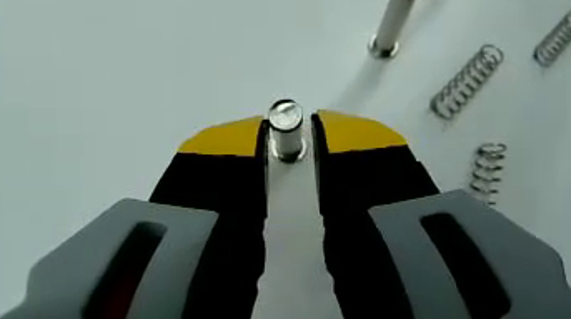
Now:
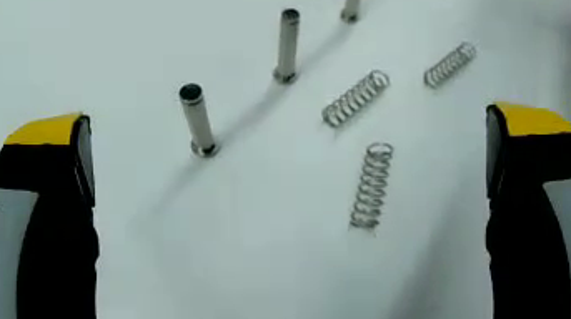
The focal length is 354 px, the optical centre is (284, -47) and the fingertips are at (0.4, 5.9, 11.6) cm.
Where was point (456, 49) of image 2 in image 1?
[565, 17]
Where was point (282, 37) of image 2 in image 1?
[390, 8]
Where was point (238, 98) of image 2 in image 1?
[334, 78]
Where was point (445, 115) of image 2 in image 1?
[556, 102]
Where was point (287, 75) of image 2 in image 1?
[386, 48]
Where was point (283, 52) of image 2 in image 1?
[389, 23]
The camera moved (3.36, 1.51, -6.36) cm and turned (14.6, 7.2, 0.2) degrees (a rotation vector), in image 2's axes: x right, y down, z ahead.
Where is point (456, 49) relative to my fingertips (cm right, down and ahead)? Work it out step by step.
Same point in image 1: (565, 17)
Lens distortion: too large to triangulate
Depth ≈ 25.4 cm
Right of the camera ≈ 13.9 cm
Down from the camera ≈ 7.8 cm
From the fingertips = (right, down, depth) − fingertips = (13.9, 7.8, 25.4) − (0.4, 5.9, 11.6) = (13.5, 1.9, 13.8) cm
Between the fingers? no
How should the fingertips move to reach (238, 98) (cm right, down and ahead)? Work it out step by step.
Same point in image 1: (334, 78)
Lens distortion: small
Without the rotation = (334, 78) rotated by (-14.6, -7.2, -0.2) degrees = (293, 190)
Disparity in y = 190 − 98 = 92 px
Pixels from centre = 190 − (-47) = 237 px
Depth = (focal length × move down − pixels from centre × move ahead) ÷ disparity = (354 × 1.51 − 237 × (-6.36)) ÷ 92 = (534.54 − (-1507.32)) ÷ 92 = 2041.86 ÷ 92 = 22.2 cm
Right of the camera ≈ -3.1 cm
Down from the camera ≈ 9.8 cm
From the fingertips = (right, down, depth) − fingertips = (-3.1, 9.8, 22.2) − (0.4, 5.9, 11.6) = (-3.5, 3.9, 10.6) cm
Between the fingers? no
